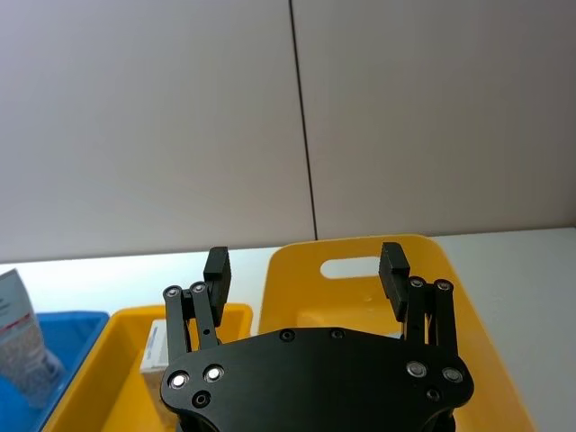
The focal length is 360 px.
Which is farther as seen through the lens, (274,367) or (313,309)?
(313,309)

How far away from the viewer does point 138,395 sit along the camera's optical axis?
0.393m

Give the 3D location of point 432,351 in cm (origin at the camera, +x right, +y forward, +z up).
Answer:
(4.6, 11.4, -4.4)

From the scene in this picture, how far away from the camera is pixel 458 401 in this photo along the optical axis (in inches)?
3.89

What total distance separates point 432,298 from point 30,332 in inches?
15.55

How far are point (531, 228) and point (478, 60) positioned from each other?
0.295 m

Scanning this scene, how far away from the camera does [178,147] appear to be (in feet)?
1.621

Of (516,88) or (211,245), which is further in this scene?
(211,245)

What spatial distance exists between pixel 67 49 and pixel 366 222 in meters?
0.472

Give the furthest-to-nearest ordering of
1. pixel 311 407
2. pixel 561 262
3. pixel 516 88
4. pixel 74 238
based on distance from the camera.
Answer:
pixel 74 238 > pixel 561 262 > pixel 516 88 > pixel 311 407

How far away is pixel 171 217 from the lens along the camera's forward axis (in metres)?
0.562

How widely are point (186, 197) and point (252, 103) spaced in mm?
181

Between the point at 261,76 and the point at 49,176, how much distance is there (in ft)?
1.186

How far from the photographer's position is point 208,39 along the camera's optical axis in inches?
16.63

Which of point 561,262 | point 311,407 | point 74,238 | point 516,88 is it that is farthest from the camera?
point 74,238

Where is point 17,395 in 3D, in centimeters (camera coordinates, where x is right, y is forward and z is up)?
(-31.2, 40.2, -20.7)

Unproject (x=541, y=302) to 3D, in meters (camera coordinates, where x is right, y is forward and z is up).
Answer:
(0.329, 0.458, -0.115)

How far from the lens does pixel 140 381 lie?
408 millimetres

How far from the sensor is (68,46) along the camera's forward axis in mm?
436

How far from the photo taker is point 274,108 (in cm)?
46.0

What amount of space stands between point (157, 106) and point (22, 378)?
0.341 meters

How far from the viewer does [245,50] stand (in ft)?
1.393

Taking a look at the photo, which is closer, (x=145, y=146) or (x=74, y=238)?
(x=145, y=146)
